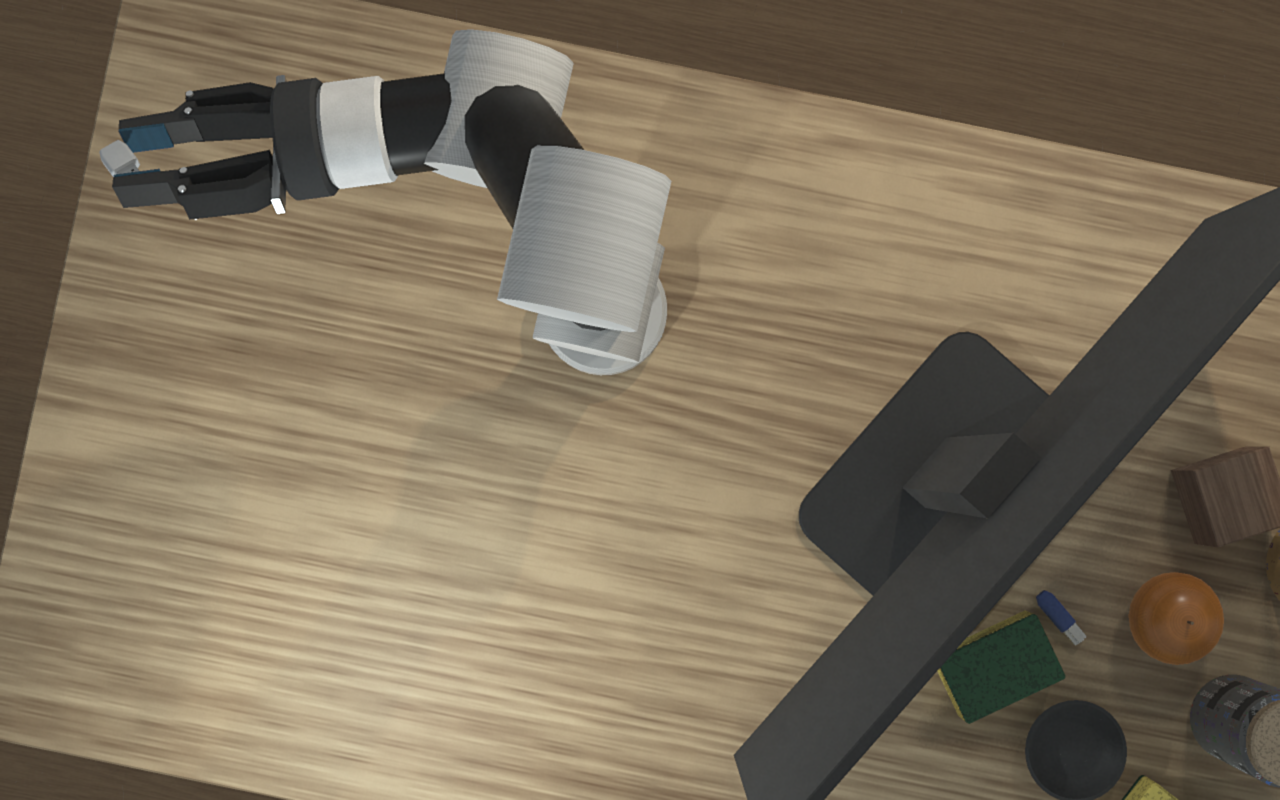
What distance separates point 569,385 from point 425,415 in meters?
0.12

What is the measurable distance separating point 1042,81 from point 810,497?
1.14 m

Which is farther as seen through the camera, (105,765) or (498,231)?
(105,765)

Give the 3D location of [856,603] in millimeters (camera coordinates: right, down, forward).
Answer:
(178, 168, 1509)

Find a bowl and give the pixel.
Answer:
[1076,751]

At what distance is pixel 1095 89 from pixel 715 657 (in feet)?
4.11

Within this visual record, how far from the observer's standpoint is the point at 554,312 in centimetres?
101.4

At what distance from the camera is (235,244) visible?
1519mm

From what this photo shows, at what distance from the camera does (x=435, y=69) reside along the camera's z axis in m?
1.52

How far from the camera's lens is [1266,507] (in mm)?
1448

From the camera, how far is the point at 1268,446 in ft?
4.76

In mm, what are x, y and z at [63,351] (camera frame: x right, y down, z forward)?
(-478, -40, 1516)

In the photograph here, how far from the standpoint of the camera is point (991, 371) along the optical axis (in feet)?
4.94

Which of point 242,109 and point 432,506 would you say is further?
point 432,506

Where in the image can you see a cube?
(1230, 495)

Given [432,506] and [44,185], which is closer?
[432,506]

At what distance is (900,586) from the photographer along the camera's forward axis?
133.1cm

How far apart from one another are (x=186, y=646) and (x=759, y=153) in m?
0.62

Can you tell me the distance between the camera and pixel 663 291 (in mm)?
1486
